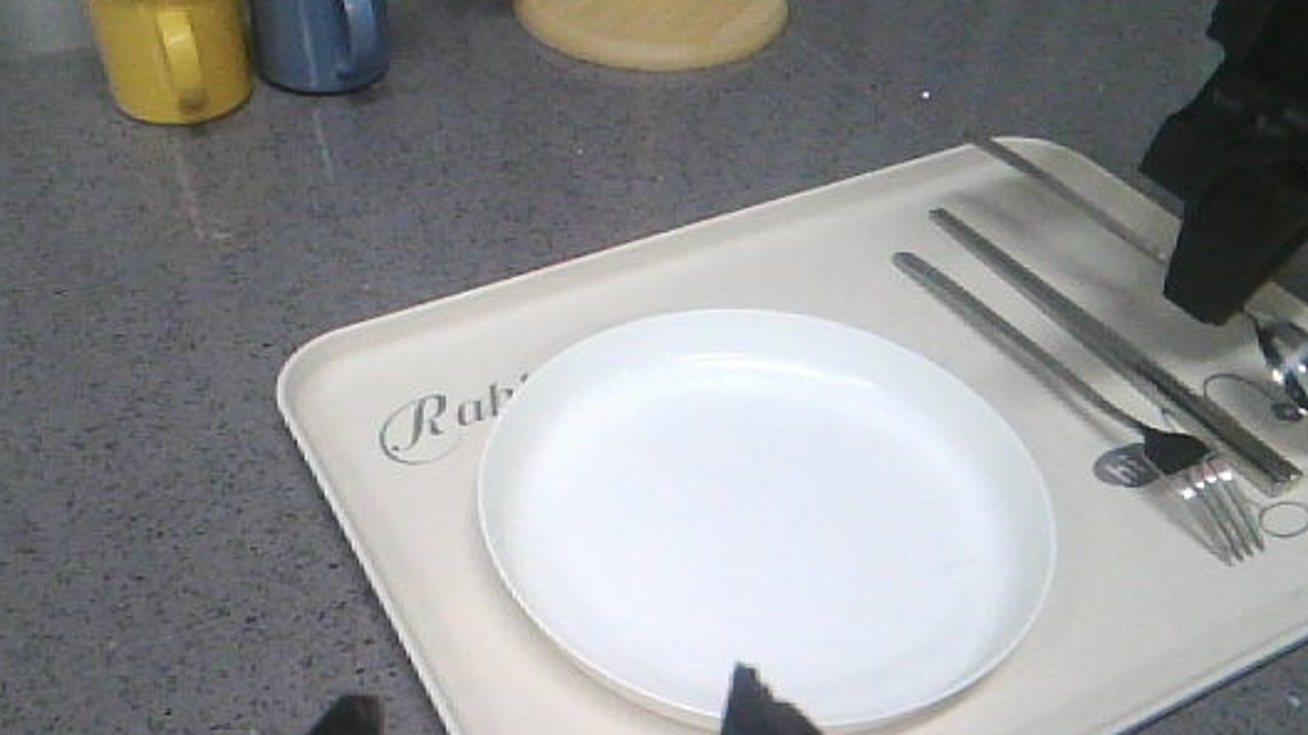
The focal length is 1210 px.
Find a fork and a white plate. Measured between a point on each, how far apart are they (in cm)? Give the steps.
Fork: pixel (1180, 459), depth: about 42.6 cm
White plate: pixel (774, 491), depth: about 41.5 cm
Gap in the image plane: about 14.3 cm
Depth gap = 42.6 - 41.5 = 1.1 cm
Total distance = sqrt(gap in the image plane^2 + depth gap^2) = sqrt(14.3^2 + 1.1^2) = 14.3 cm
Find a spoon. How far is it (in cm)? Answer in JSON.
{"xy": [1301, 367], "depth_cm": 44.4}
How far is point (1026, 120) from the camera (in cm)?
59.2
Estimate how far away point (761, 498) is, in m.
0.413
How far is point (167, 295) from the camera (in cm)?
48.9
